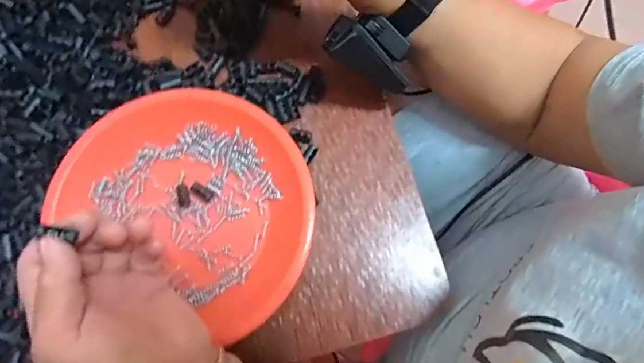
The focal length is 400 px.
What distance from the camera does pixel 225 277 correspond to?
30.4cm

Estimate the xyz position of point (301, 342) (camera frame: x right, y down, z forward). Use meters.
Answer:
(-0.015, 0.118, 0.295)

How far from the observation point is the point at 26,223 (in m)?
0.307

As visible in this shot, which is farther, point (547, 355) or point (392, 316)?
point (392, 316)

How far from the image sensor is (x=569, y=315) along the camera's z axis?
0.632ft

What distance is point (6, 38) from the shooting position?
0.326 m

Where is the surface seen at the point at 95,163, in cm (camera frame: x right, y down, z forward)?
(-17.7, -1.4, 31.2)

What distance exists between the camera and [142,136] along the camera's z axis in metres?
0.325

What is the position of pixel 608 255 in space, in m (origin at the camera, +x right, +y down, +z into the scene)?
(0.139, 0.036, 0.195)

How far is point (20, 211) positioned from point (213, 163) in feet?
0.494

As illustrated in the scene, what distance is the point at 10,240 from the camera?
0.302 m

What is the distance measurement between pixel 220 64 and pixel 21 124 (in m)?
0.172

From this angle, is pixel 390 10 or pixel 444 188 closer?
pixel 390 10

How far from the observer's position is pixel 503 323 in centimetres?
21.7

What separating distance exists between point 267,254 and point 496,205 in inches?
8.84

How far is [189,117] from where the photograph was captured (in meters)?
0.328

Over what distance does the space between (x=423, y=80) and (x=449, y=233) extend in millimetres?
150

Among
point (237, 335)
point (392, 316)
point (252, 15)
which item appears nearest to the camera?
point (237, 335)

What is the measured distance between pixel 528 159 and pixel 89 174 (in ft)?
1.228

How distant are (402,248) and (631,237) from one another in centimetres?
15.6

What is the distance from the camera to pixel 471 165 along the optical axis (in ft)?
1.232

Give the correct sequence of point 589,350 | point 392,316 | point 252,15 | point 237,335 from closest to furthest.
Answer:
point 589,350, point 237,335, point 392,316, point 252,15

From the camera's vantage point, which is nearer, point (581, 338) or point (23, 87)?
point (581, 338)
